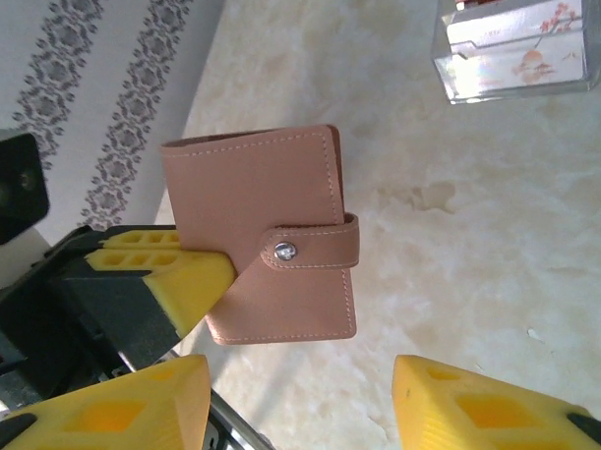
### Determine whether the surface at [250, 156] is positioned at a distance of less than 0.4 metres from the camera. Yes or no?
Yes.

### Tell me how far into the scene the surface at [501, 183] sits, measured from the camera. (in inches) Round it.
About 11 inches.

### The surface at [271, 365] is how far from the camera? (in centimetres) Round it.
About 41 centimetres.

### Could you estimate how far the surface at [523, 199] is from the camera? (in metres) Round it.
About 0.28 metres.

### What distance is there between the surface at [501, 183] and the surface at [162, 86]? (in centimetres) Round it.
About 64 centimetres.

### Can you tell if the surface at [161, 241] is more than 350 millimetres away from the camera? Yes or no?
No.

